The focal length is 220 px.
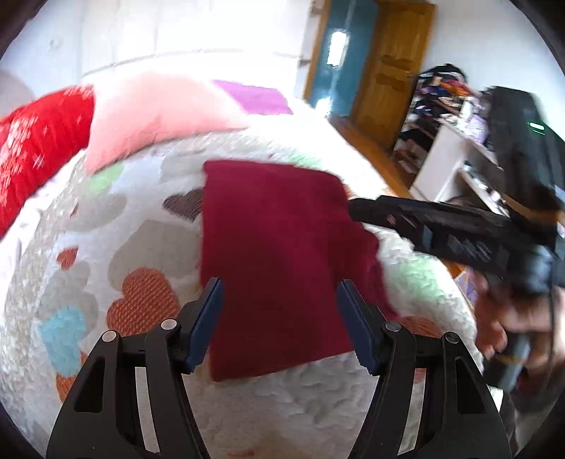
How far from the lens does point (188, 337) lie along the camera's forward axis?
6.8 centimetres

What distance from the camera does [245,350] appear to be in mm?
165

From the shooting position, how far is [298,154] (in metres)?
0.46

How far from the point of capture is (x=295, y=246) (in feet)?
0.75

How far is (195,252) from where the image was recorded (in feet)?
0.82

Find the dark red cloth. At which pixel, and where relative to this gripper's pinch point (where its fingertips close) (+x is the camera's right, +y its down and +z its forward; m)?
[275,254], offset (-0.003, -0.012, 0.087)

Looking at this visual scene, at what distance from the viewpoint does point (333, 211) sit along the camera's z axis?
0.871ft

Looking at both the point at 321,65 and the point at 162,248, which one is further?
the point at 321,65

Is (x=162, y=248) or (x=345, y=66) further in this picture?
(x=345, y=66)

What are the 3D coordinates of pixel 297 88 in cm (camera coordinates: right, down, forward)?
(21.2, -169.8, 218.6)

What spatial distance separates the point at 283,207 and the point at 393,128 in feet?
8.51

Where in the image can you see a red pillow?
(39, 155)

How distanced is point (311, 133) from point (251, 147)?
21.5 centimetres

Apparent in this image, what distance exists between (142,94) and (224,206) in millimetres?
370

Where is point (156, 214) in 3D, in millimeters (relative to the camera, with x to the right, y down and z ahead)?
(-179, -25, 283)

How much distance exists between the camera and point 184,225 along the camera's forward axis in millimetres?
276

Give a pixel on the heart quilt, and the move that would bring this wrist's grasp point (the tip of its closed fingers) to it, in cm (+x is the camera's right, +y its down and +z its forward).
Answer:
[141,304], offset (-14.7, 4.3, 6.0)

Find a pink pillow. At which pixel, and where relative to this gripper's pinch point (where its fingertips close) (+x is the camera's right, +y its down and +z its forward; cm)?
(148, 117), offset (-27.0, -27.2, 21.6)

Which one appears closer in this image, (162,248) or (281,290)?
(281,290)

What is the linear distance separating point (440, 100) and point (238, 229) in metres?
2.12

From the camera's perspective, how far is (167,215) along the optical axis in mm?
285
